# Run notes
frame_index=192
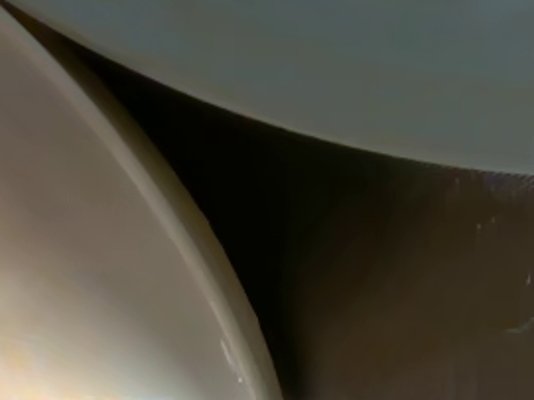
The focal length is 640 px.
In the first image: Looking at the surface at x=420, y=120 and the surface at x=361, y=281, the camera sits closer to the surface at x=420, y=120.
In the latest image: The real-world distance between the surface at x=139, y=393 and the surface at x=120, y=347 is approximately 0.8 cm.
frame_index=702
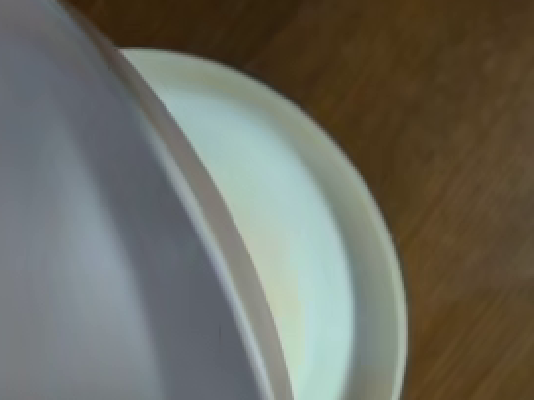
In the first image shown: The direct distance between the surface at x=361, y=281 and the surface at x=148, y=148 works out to 3.6 cm.
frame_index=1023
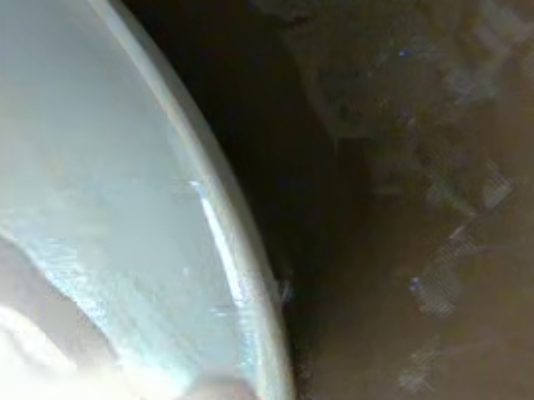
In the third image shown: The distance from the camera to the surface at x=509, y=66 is 8.0 cm.
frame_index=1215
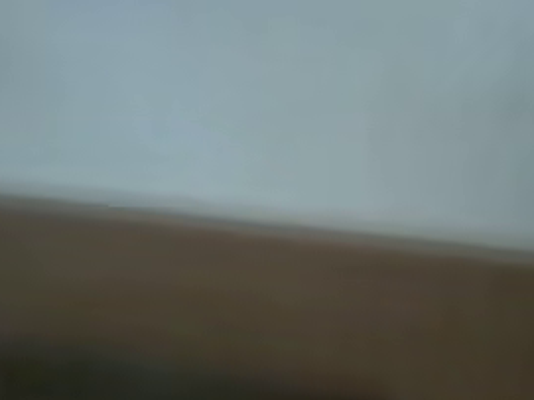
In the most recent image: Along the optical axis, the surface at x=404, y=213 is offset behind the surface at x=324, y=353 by 17.7 cm.
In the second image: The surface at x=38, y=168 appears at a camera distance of 11.0 cm.
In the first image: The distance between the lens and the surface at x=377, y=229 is 8.7 cm.
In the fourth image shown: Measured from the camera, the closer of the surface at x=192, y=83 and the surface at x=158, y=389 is the surface at x=158, y=389.
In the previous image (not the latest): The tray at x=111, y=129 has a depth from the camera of 10.3 cm.
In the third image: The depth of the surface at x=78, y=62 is 10.1 cm.
